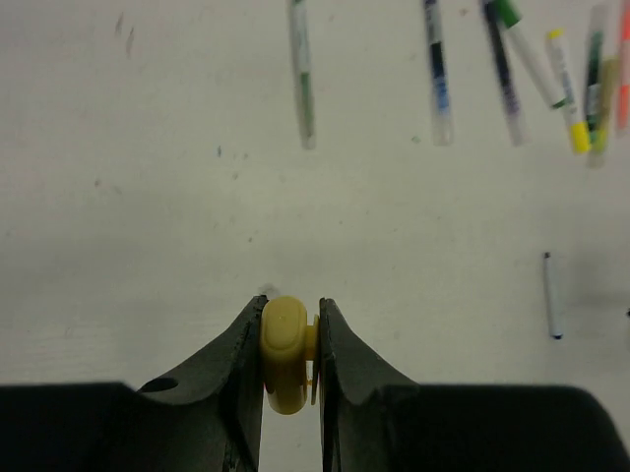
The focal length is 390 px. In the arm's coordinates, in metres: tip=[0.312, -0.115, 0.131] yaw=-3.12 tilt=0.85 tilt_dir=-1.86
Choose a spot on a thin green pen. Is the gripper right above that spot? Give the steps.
Thin green pen: at (302, 53)
Spot straight below the gripper: (246, 265)
Gap right in the image ~ 0.041 m
Gap up in the image ~ 0.153 m
Image right, in the arm's axes = (cos(yaw), sin(yaw)) = (cos(-3.12), sin(-3.12)) = (-1.000, -0.022)
Image up, in the arm's axes = (-sin(yaw), cos(yaw)) = (0.022, -1.000)
Move = gap right * image right + gap up * image up = 0.041 * (-1.000, -0.022) + 0.153 * (0.022, -1.000) = (-0.038, -0.154) m
Target = tip + move = (0.312, -0.115) + (-0.038, -0.154) = (0.274, -0.269) m
Length of the move = sqrt((-0.038)**2 + (-0.154)**2) = 0.159 m
Lined up (within 0.02 m)? 0.159 >= 0.02, so no
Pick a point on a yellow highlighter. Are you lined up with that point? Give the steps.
Yellow highlighter: at (558, 49)
Spot straight below the gripper: (246, 265)
Gap right in the image ~ 0.302 m
Gap up in the image ~ 0.198 m
Image right, in the arm's axes = (cos(yaw), sin(yaw)) = (cos(-3.12), sin(-3.12)) = (-1.000, -0.022)
Image up, in the arm's axes = (-sin(yaw), cos(yaw)) = (0.022, -1.000)
Move = gap right * image right + gap up * image up = 0.302 * (-1.000, -0.022) + 0.198 * (0.022, -1.000) = (-0.298, -0.205) m
Target = tip + move = (0.312, -0.115) + (-0.298, -0.205) = (0.014, -0.320) m
Length of the move = sqrt((-0.298)**2 + (-0.205)**2) = 0.362 m
Lined up (within 0.02 m)? 0.362 >= 0.02, so no
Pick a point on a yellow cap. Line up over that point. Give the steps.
Yellow cap: at (581, 138)
Spot straight below the gripper: (246, 265)
Gap right in the image ~ 0.337 m
Gap up in the image ~ 0.115 m
Image right, in the arm's axes = (cos(yaw), sin(yaw)) = (cos(-3.12), sin(-3.12)) = (-1.000, -0.022)
Image up, in the arm's axes = (-sin(yaw), cos(yaw)) = (0.022, -1.000)
Move = gap right * image right + gap up * image up = 0.337 * (-1.000, -0.022) + 0.115 * (0.022, -1.000) = (-0.334, -0.122) m
Target = tip + move = (0.312, -0.115) + (-0.334, -0.122) = (-0.022, -0.237) m
Length of the move = sqrt((-0.334)**2 + (-0.122)**2) = 0.356 m
Lined up before the move (within 0.02 m)? 0.356 >= 0.02, so no
